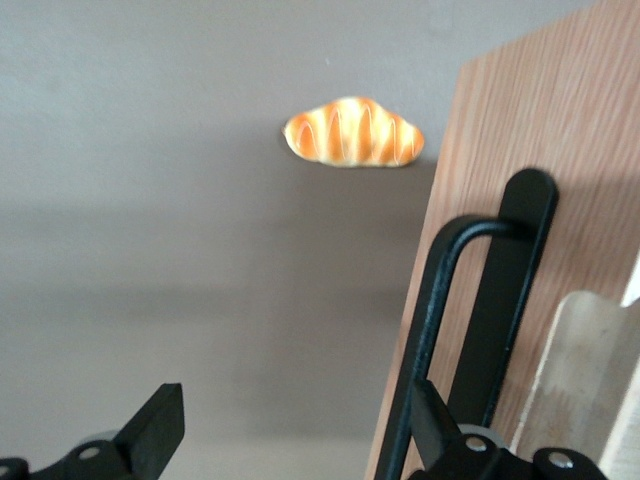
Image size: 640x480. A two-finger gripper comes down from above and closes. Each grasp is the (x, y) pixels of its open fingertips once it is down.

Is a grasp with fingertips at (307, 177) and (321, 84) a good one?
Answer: Yes

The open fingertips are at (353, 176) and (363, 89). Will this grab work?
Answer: Yes

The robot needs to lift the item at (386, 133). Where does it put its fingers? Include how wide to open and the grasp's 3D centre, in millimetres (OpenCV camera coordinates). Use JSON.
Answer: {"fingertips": [[354, 176], [356, 87]], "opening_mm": 83, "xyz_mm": [31, -109, 375]}

